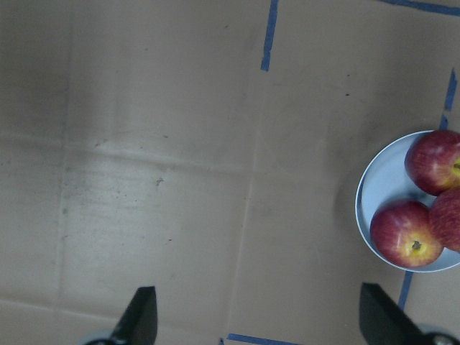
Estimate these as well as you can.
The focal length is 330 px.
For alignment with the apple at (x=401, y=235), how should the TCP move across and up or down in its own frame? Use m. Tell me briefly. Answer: Move the gripper 0.178 meters right and 0.034 meters down.
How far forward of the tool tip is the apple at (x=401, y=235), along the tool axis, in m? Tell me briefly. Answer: 0.215 meters more.
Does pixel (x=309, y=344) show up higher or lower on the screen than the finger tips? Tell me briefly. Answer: Pixel (x=309, y=344) is lower in the picture.
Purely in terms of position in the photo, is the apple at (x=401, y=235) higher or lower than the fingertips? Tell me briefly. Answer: The apple at (x=401, y=235) is higher in the photo.
